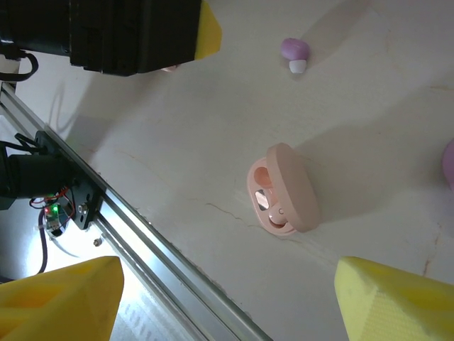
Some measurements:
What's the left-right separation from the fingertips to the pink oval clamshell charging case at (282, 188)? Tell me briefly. Probably 3.2 cm right.
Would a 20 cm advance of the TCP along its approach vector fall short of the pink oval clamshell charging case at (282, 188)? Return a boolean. False
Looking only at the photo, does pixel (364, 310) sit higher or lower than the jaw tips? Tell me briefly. Pixel (364, 310) is lower in the photo.
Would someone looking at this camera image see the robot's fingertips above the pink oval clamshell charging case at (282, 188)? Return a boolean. False.
